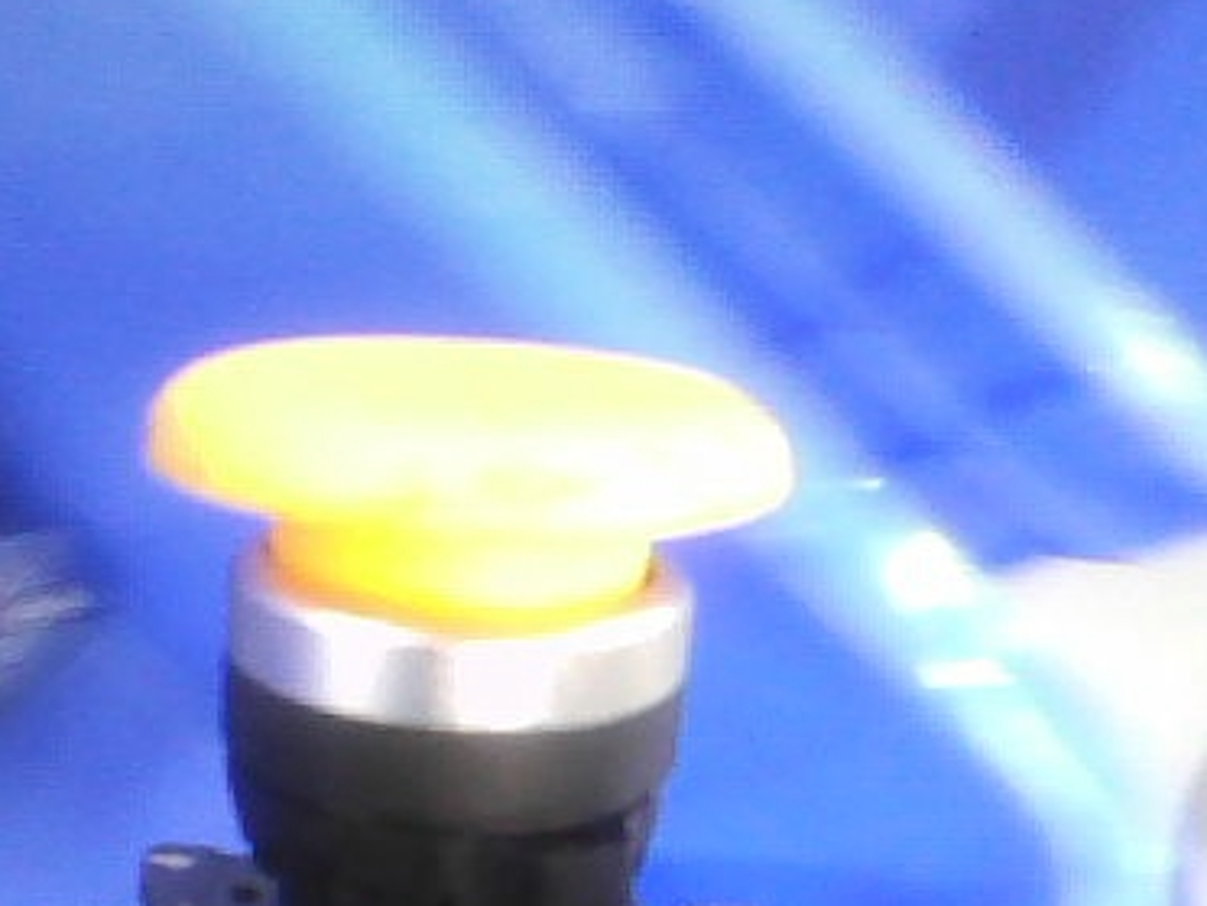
(1) Longest side of the yellow button at column 446, row 478 — how long?
Solution: My estimate is 0.036m.
